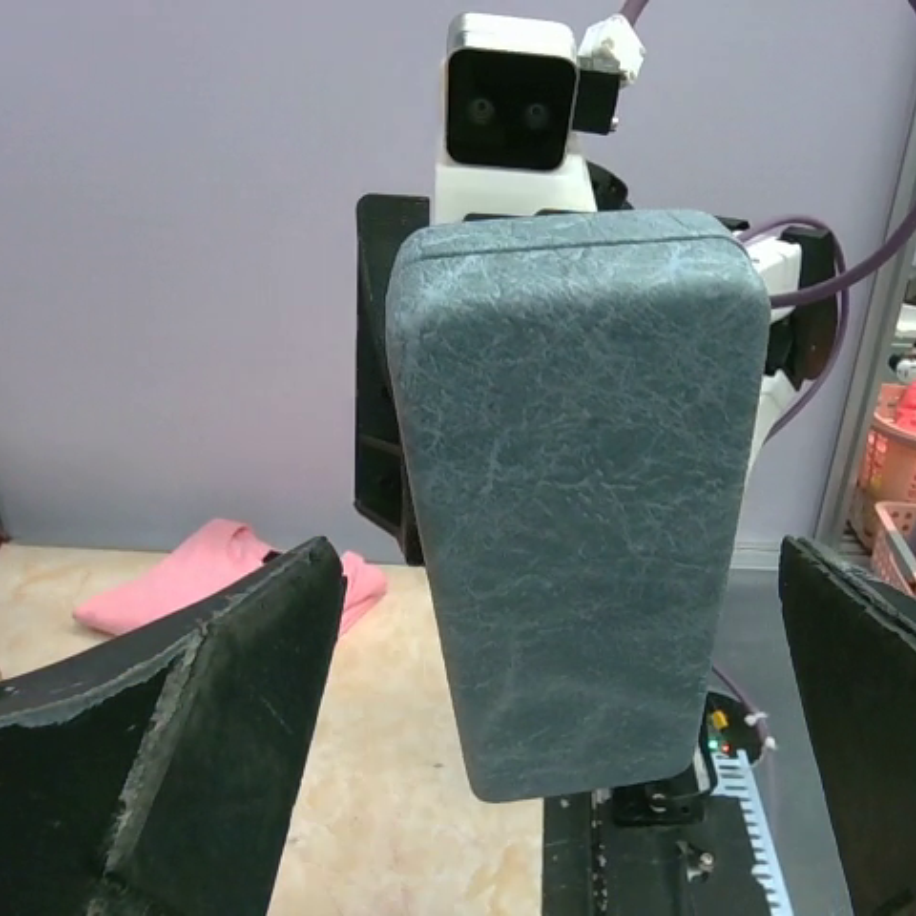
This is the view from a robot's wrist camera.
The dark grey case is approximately 6.4cm in width.
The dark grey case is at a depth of 12.5cm.
